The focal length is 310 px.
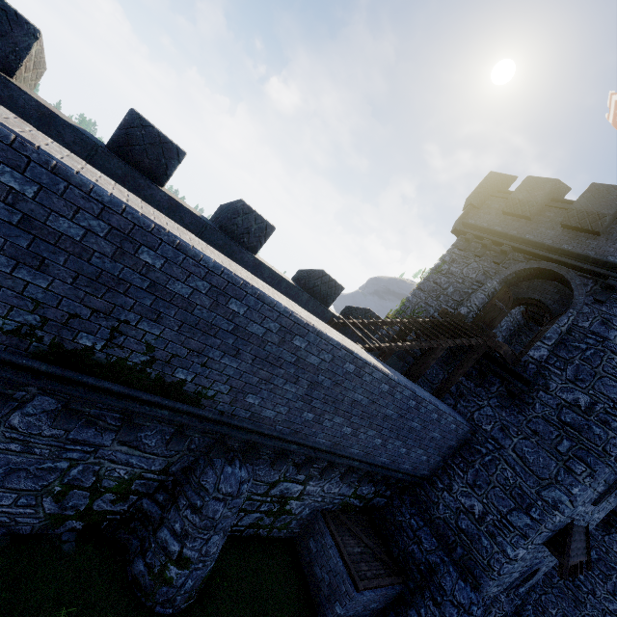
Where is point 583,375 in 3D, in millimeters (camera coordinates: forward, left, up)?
(10219, -9117, -2219)

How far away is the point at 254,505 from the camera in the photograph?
8.70 m

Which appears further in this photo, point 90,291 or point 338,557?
point 338,557

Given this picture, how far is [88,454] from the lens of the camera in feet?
18.9

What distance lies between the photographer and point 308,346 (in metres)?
6.13

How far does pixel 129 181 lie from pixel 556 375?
46.5 ft

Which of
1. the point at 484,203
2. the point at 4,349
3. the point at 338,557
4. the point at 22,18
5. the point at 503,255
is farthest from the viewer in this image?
the point at 484,203

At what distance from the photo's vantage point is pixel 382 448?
9.24m

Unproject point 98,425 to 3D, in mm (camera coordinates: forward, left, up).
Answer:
(5574, 3789, -2116)

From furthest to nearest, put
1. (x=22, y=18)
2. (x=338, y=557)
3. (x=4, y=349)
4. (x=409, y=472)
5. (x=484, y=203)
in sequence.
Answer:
(x=484, y=203) → (x=409, y=472) → (x=338, y=557) → (x=22, y=18) → (x=4, y=349)

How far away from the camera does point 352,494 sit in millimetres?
10820

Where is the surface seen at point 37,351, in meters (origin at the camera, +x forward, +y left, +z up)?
(4.15, 3.65, -0.58)

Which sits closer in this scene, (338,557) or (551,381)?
(338,557)

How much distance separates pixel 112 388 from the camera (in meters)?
4.78

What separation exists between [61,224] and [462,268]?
51.0 ft

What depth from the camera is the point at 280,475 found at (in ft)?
28.1

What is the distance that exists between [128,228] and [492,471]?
12839 millimetres

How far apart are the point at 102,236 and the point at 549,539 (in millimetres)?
15285

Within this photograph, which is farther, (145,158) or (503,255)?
(503,255)

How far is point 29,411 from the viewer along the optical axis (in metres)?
4.95

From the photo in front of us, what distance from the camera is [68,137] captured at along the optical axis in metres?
6.27

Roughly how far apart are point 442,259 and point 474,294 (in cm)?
305

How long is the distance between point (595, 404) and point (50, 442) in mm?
14196
